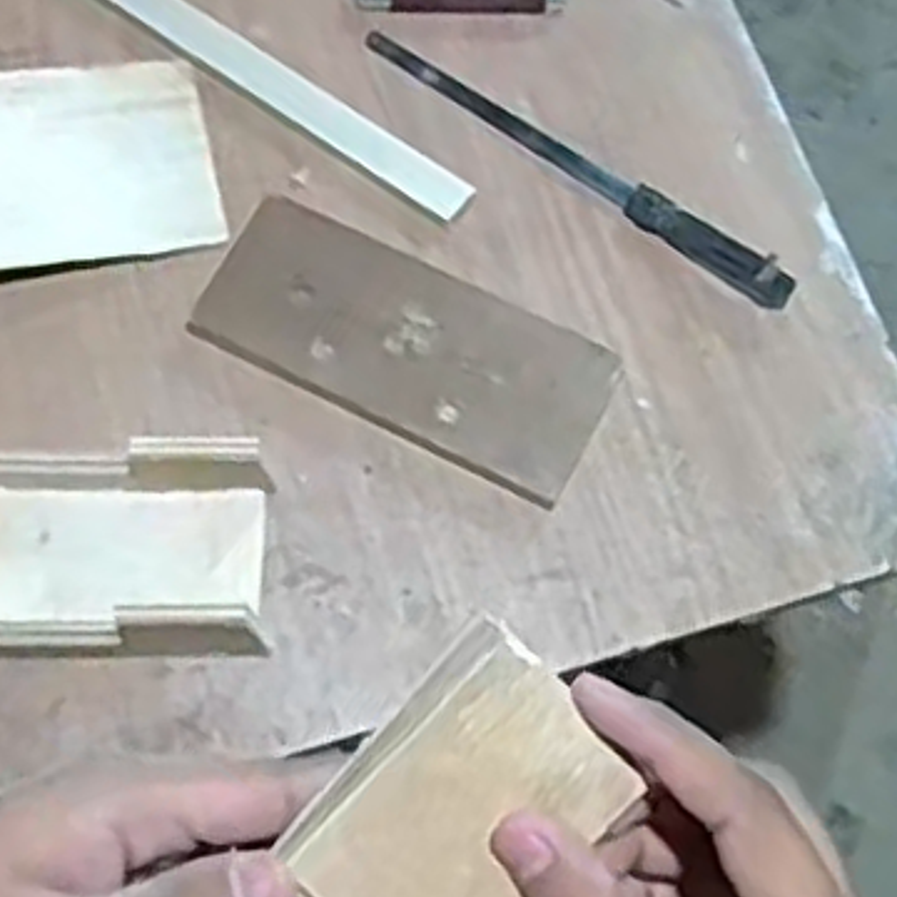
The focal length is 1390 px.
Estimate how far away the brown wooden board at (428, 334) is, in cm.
78.2
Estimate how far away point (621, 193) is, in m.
0.83
